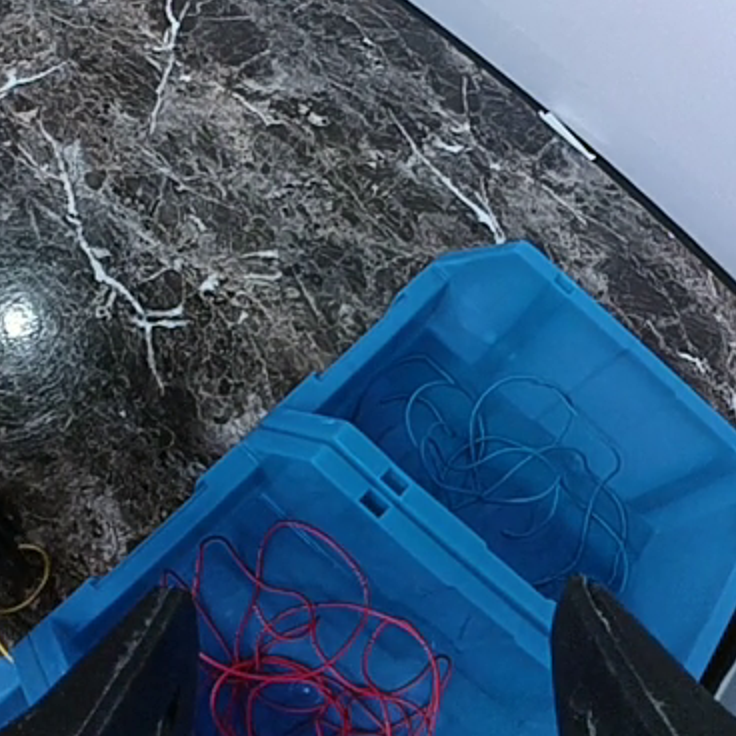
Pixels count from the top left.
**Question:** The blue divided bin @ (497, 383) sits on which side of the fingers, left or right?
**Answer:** right

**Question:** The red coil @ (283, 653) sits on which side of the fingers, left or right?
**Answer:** left

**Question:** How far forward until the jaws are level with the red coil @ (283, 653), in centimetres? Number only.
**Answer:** 14.2

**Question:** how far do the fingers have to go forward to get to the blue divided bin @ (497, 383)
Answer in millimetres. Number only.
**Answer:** 281

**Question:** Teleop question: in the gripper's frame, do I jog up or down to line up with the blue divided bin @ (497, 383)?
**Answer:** down

